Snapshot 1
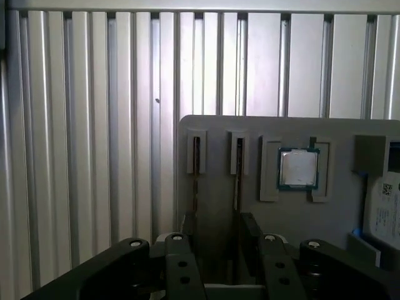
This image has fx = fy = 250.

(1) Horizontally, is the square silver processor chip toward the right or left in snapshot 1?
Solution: right
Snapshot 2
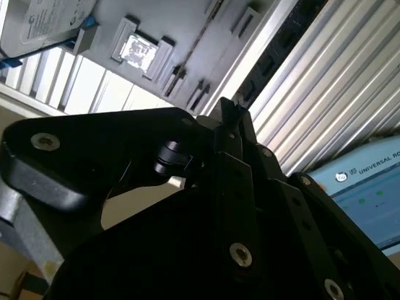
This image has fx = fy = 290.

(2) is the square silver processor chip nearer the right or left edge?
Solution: left
